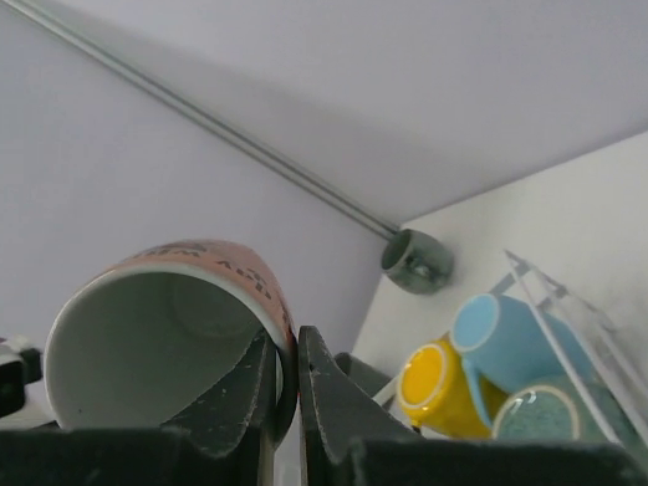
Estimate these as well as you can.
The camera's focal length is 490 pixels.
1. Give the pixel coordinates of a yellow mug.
(433, 388)
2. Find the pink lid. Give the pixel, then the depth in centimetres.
I can't see the pink lid here.
